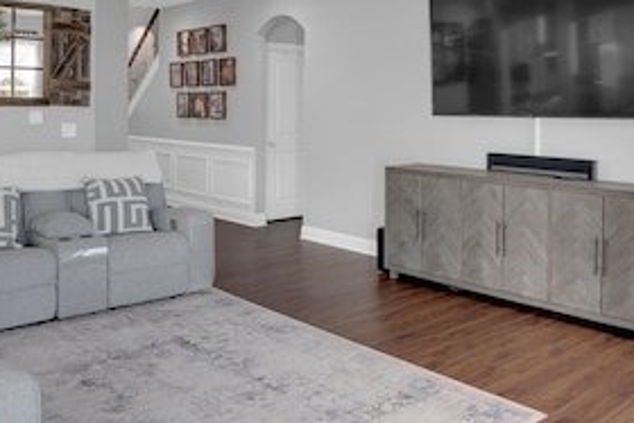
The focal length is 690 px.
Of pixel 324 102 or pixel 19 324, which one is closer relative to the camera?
pixel 19 324

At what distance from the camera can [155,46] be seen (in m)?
8.94

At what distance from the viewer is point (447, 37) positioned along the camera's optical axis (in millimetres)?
5108

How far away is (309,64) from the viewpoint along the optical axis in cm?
644

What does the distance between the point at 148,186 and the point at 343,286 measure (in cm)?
158

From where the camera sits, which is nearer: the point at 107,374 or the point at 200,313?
the point at 107,374

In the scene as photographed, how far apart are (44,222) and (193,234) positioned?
0.93 metres

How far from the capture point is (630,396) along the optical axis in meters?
3.24

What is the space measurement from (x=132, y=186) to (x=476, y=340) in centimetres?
249

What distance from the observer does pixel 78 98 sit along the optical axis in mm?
5872

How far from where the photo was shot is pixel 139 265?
461 cm

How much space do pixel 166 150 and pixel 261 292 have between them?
13.9 feet

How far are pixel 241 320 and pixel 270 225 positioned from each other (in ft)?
10.2

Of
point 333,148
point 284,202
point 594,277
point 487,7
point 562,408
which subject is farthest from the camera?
point 284,202

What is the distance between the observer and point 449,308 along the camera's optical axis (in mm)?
4615

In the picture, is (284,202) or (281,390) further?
(284,202)

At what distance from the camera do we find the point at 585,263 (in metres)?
4.09

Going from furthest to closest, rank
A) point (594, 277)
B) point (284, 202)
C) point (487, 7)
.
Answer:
point (284, 202) → point (487, 7) → point (594, 277)

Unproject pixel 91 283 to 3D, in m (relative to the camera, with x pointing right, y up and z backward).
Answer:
(-1.37, -0.42, -4.46)

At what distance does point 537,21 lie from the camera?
448 centimetres

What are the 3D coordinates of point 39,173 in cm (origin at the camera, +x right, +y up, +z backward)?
(-185, 28, -481)

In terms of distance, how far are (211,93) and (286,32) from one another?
3.68ft

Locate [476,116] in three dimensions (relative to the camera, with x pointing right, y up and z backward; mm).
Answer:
(1194, 714, -5048)
